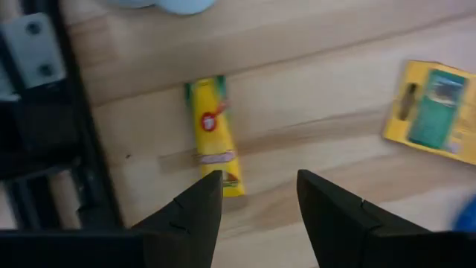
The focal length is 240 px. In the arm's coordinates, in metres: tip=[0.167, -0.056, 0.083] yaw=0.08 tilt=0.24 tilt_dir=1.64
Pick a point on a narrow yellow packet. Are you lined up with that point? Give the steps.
Narrow yellow packet: at (210, 138)
Spot straight below the gripper: (252, 146)
Offset right in the picture ≈ -0.033 m
Offset up in the picture ≈ 0.010 m
Picture right, in the arm's axes = (cos(yaw), sin(yaw)) = (cos(0.08), sin(0.08)) = (0.997, 0.080)
Picture up, in the arm's axes = (-sin(yaw), cos(yaw)) = (-0.080, 0.997)
Move = offset right · picture right + offset up · picture up = -0.033 · (0.997, 0.080) + 0.010 · (-0.080, 0.997) = (-0.034, 0.007) m
New position = tip + move = (0.167, -0.056) + (-0.034, 0.007) = (0.133, -0.049) m
Length of the move = √((-0.034)² + 0.007²) = 0.035 m
Lined up (within 0.02 m)? 0.035 ≥ 0.02, so no
